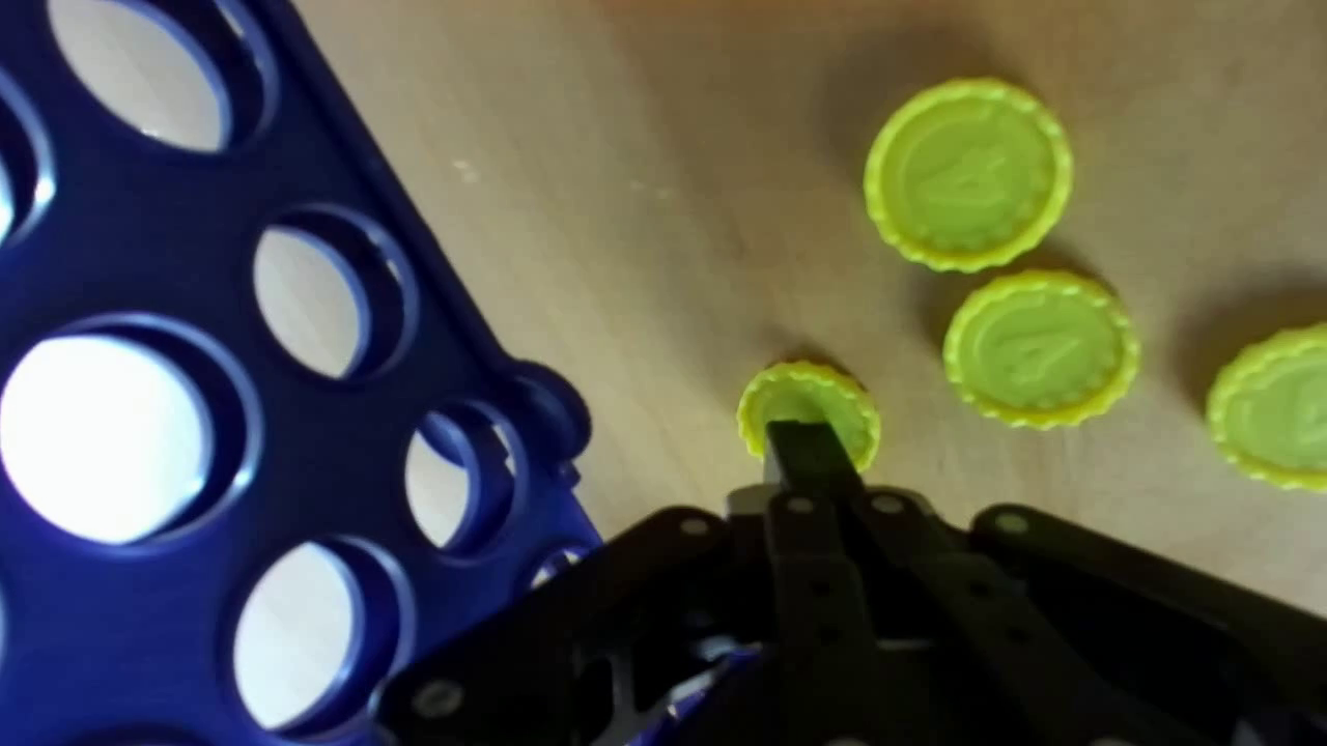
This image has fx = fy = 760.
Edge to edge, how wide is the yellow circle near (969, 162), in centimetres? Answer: 3.1 centimetres
